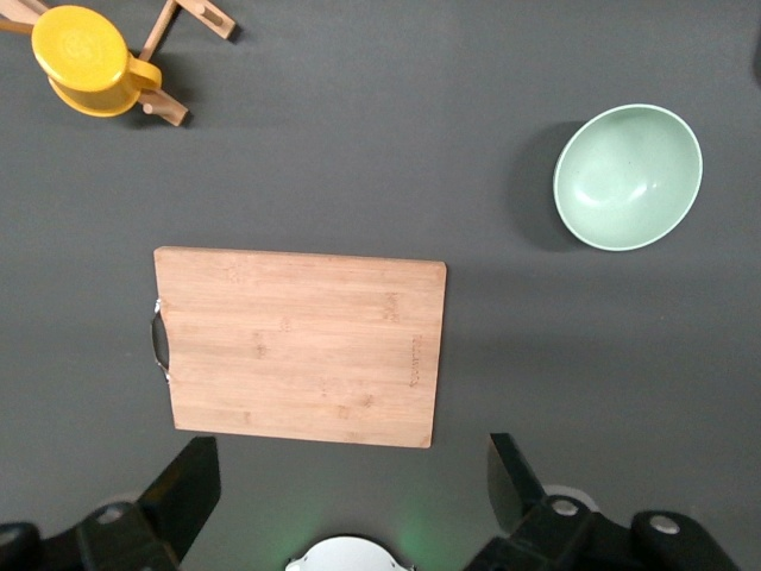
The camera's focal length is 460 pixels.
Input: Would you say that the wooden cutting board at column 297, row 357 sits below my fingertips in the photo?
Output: no
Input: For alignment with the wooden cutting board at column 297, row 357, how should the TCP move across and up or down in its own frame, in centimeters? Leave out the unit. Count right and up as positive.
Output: [-9, -5]
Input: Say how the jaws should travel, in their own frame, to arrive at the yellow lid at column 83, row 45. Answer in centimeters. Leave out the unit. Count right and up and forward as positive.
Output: [-24, 24, 23]
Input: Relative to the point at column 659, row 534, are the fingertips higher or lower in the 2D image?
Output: higher
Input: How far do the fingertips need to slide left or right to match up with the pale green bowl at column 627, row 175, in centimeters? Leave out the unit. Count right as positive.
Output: 26
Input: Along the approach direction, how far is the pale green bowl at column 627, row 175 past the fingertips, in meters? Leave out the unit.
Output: 0.32
